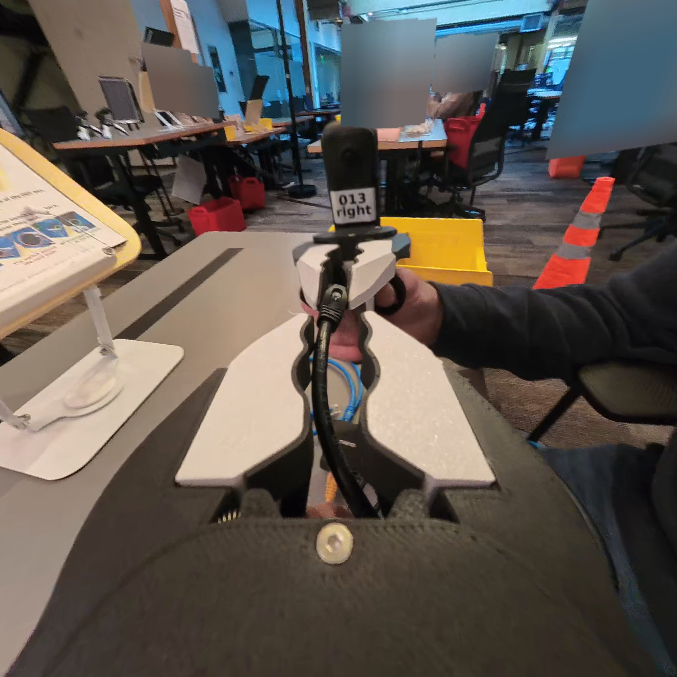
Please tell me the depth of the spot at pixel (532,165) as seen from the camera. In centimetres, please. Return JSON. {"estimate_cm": 426.5}
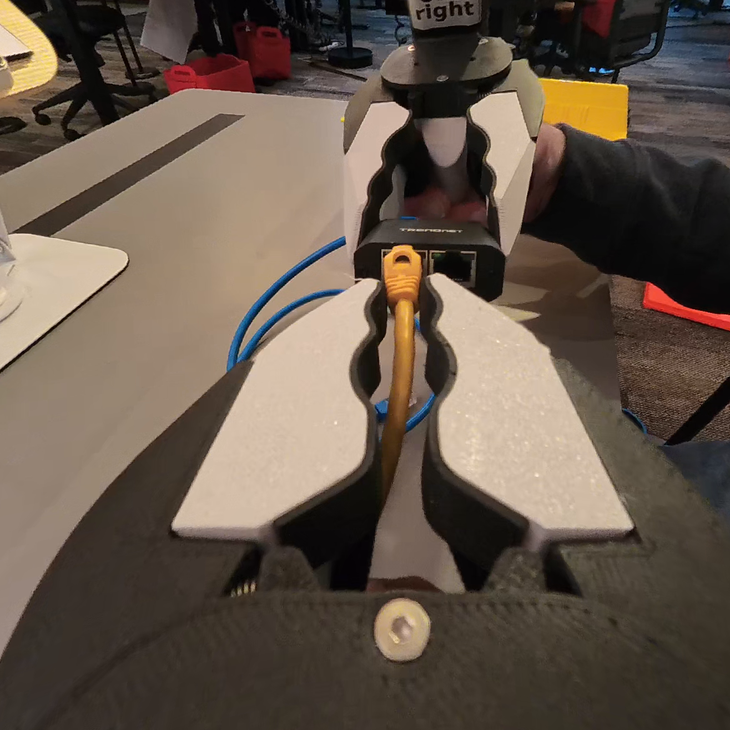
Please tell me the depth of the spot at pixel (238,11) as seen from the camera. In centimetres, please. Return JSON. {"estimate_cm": 304.4}
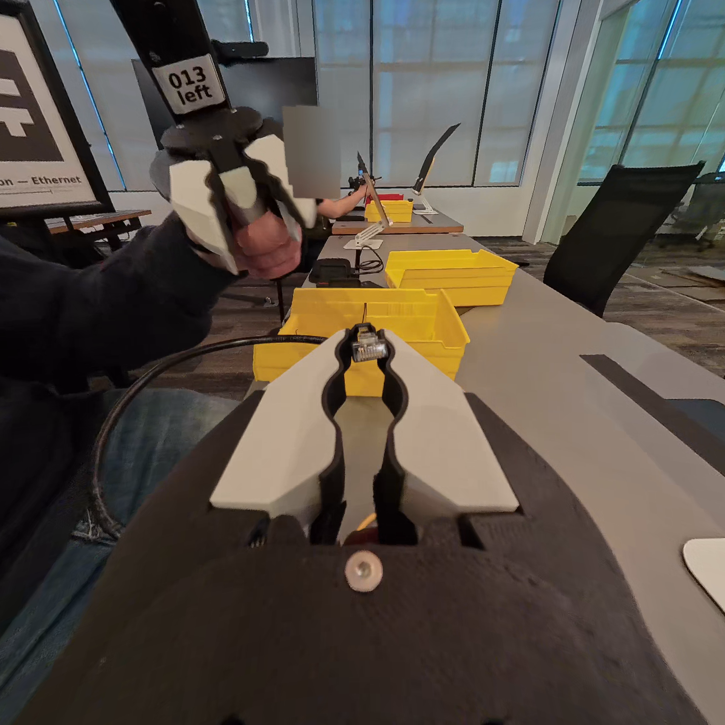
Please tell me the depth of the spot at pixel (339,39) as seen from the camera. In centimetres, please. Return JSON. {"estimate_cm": 373.9}
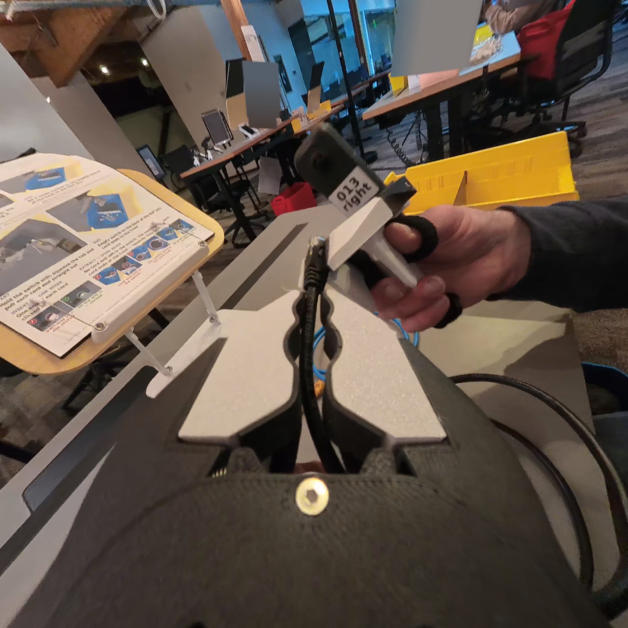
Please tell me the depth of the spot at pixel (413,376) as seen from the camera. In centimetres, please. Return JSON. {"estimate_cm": 7.8}
